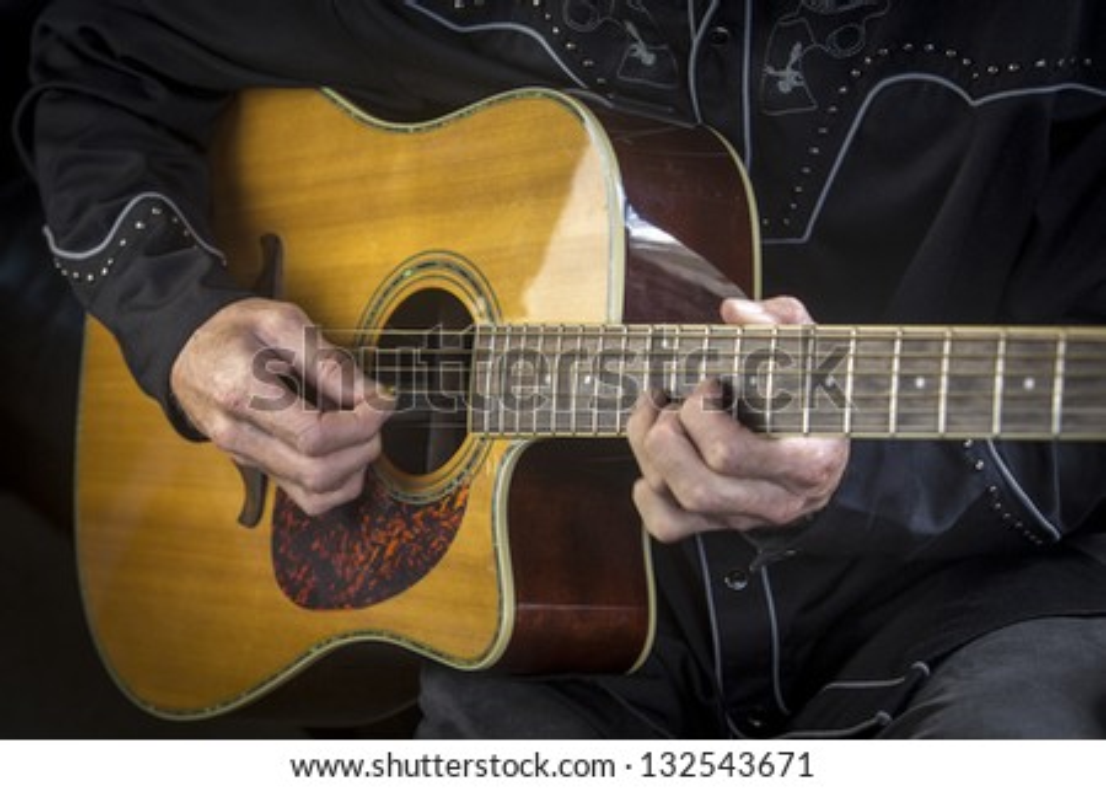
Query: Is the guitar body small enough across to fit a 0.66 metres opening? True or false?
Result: True.
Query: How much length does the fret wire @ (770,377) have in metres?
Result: close to 0.051 metres
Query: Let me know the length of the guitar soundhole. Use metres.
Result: 0.102 metres end to end.
